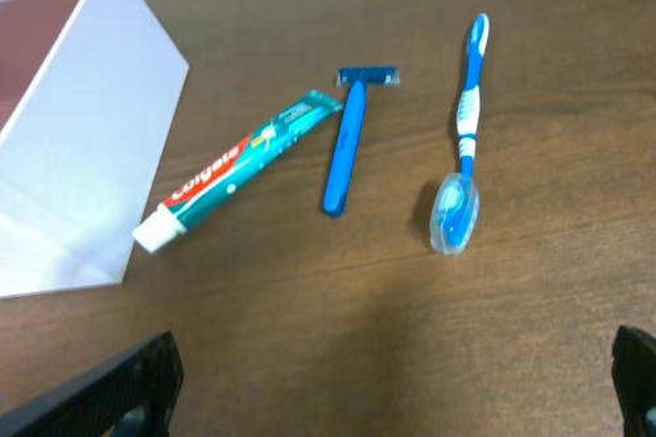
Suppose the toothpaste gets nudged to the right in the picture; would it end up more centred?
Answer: Yes.
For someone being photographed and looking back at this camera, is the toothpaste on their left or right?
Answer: Right.
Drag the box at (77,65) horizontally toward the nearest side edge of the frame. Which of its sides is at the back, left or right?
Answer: Right.
